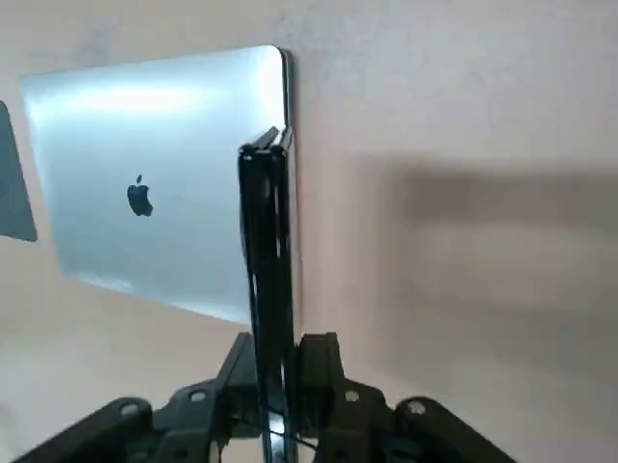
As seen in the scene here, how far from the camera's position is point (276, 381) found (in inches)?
4.26

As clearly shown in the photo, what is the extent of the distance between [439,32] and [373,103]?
5.2 centimetres

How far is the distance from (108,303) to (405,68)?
381 mm

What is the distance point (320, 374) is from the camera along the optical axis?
0.118 m

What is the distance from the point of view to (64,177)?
0.372 meters

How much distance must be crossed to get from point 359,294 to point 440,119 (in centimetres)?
12.9

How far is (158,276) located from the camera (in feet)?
1.139

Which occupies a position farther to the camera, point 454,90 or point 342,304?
point 342,304

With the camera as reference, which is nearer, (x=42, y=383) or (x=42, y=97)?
(x=42, y=97)

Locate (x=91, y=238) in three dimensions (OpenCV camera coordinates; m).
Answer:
(-0.226, 0.003, 0.379)

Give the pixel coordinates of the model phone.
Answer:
[268, 260]

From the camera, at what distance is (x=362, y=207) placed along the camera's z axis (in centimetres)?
25.1

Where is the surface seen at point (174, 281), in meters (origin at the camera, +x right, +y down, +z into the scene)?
(-0.125, 0.042, 0.339)

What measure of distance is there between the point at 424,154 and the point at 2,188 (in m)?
0.489

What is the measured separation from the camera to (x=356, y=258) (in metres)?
0.263

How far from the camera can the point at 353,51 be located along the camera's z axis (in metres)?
0.226

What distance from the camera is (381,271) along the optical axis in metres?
0.257
